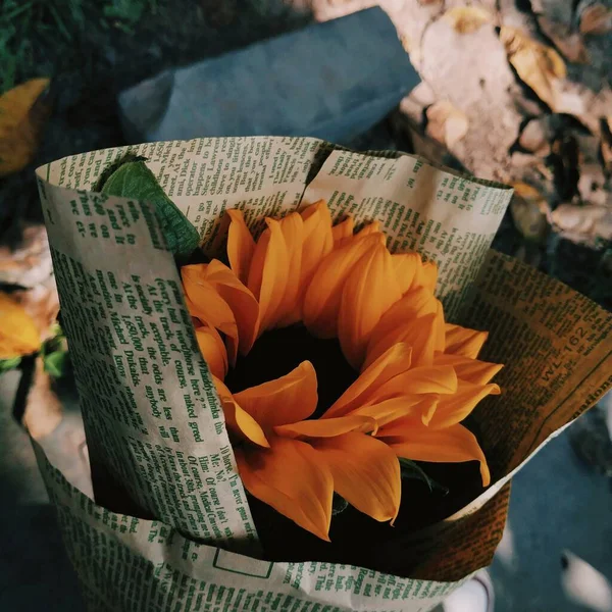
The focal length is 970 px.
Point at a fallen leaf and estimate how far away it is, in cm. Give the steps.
Location: (533, 62)
Opposite edges: (504, 26), (555, 106)
Size in pixels = √((555 − 504)² + (106 − 26)²) = 95 px
True size ≈ 7.8 cm
Depth = focal length × true size ÷ size in pixels = 970 × 7.8 ÷ 95 = 79.6 cm
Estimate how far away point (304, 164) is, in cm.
41.3
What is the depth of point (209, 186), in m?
0.401
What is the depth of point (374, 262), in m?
0.393
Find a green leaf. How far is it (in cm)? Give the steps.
Location: (152, 193)
Opposite edges: (114, 163), (196, 248)
Size in pixels = √((196 − 114)² + (248 − 163)²) = 118 px
True size ≈ 4.5 cm
Depth = focal length × true size ÷ size in pixels = 970 × 4.5 ÷ 118 = 37.0 cm
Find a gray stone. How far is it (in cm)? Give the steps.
Location: (281, 86)
Opposite edges: (121, 116), (409, 61)
Size in pixels = √((409 − 121)² + (116 − 61)²) = 293 px
True size ≈ 20.2 cm
Depth = focal length × true size ÷ size in pixels = 970 × 20.2 ÷ 293 = 66.9 cm
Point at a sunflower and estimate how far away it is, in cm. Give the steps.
Location: (371, 345)
Opposite edges: (237, 210), (399, 504)
Size in pixels = √((399 − 237)² + (504 − 210)²) = 336 px
True size ≈ 13.2 cm
Depth = focal length × true size ÷ size in pixels = 970 × 13.2 ÷ 336 = 38.1 cm
